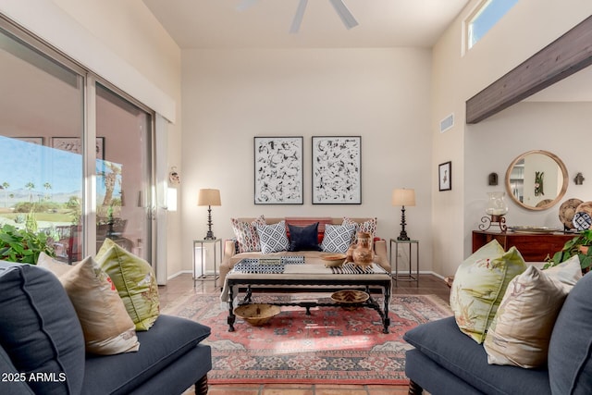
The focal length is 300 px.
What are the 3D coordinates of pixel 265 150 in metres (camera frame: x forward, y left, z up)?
(4.81, 0.48, 0.75)

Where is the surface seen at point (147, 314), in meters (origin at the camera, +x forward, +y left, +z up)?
(1.50, 0.74, -0.58)

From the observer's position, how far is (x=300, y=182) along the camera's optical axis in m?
4.80

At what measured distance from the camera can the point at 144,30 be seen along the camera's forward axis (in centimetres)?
376

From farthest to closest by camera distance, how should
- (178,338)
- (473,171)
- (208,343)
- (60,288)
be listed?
(473,171) → (208,343) → (178,338) → (60,288)

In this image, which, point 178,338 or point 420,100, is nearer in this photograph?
point 178,338

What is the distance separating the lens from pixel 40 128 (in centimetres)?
236

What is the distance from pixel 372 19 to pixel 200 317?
420 cm

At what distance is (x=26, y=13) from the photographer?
2117 millimetres

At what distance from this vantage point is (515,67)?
289cm

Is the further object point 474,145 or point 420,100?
point 420,100

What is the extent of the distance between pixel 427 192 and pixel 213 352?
12.9 feet

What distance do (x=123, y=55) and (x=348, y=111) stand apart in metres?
3.12

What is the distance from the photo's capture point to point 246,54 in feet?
15.9

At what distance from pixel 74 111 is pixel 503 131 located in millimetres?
4750

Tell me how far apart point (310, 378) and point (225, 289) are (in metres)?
1.14

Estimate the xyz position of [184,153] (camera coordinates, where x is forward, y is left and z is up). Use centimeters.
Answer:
(486, 180, 72)

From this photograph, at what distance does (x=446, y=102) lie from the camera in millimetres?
4320

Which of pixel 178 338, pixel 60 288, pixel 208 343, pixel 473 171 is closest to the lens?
pixel 60 288

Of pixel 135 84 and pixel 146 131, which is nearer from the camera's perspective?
pixel 135 84

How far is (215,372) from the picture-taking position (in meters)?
1.95

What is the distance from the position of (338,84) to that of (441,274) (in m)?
3.29

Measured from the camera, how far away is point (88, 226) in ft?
9.34
